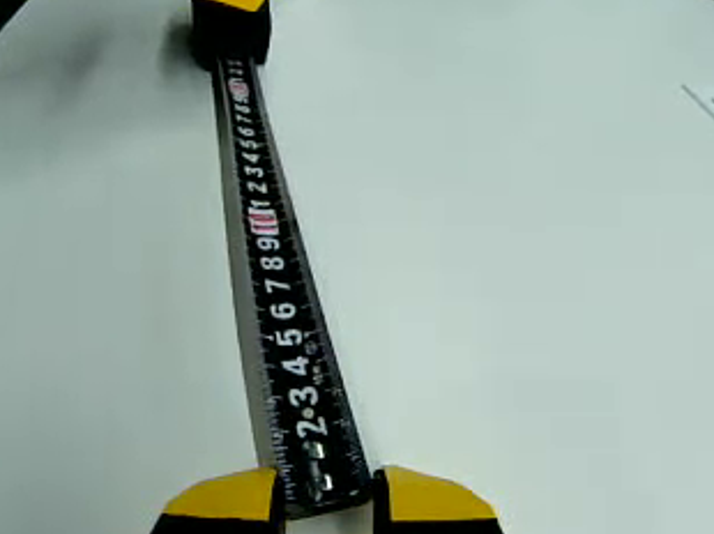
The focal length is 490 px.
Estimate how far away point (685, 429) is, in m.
0.138
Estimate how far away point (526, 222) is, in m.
0.204
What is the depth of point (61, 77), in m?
0.272
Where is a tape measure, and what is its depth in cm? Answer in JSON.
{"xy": [321, 466], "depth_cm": 11.3}
